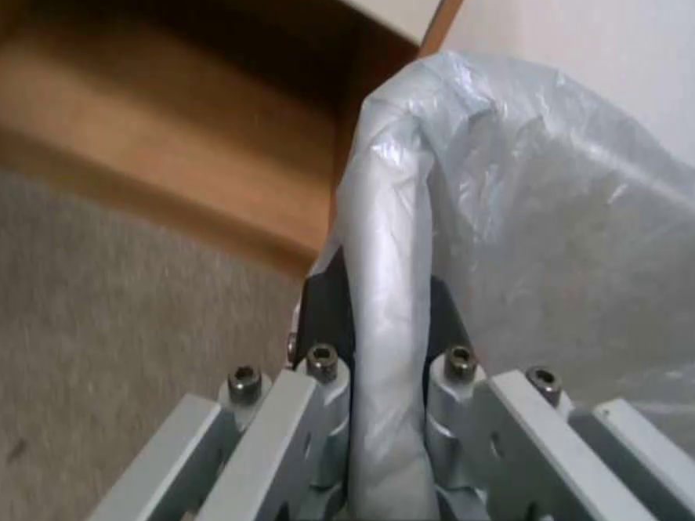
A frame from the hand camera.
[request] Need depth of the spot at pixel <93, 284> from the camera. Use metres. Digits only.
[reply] 0.370
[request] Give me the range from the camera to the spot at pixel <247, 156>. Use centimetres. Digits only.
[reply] 43.9
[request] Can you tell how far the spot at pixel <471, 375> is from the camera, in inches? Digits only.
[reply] 3.7
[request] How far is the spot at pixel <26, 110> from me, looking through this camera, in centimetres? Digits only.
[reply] 34.9
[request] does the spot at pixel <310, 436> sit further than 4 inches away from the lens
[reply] no
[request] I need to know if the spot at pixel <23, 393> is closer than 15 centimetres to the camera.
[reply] no
